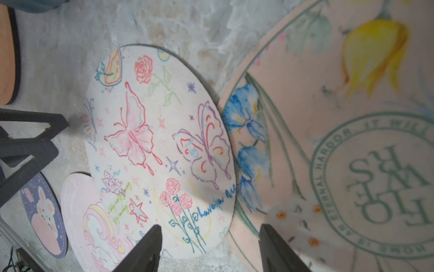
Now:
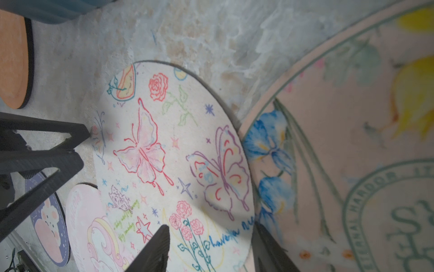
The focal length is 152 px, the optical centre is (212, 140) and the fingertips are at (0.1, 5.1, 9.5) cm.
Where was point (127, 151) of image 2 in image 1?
[117, 135]
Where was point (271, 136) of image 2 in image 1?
[245, 108]
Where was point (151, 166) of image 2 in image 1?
[140, 148]
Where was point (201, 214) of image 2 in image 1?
[189, 188]
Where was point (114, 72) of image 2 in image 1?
[100, 58]
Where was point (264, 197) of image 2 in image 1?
[243, 167]
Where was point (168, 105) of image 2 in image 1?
[153, 86]
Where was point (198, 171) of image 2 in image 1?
[184, 148]
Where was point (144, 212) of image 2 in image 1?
[136, 193]
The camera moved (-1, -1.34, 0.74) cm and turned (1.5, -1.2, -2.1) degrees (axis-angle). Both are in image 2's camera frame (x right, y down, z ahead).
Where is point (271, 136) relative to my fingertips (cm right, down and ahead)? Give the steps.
Match in image 1: (245, 108)
Lens distortion: small, but non-square pixels can throw off triangulation
Depth by eye ~ 8.7 cm
Right of the camera = (x - centre x) * depth / focal length = (271 - 212) * 8.7 / 152 = 3.4 cm
Down from the camera = (y - centre y) * depth / focal length = (136 - 140) * 8.7 / 152 = -0.2 cm
From the fingertips = (right, down, depth) - fingertips = (3.4, -0.2, 8.7) - (0.1, 5.1, 9.5) = (3.3, -5.3, -0.8) cm
Would the fingertips close on that exact spot? no
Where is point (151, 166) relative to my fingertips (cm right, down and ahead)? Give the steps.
Match in image 1: (140, 148)
Lens distortion: small, but non-square pixels can throw off triangulation
Depth by eye ~ 13.7 cm
Right of the camera ~ -5.5 cm
Down from the camera ~ 2.1 cm
From the fingertips = (right, down, depth) - fingertips = (-5.5, 2.1, 13.7) - (0.1, 5.1, 9.5) = (-5.6, -3.0, 4.2) cm
Would the fingertips close on that exact spot? no
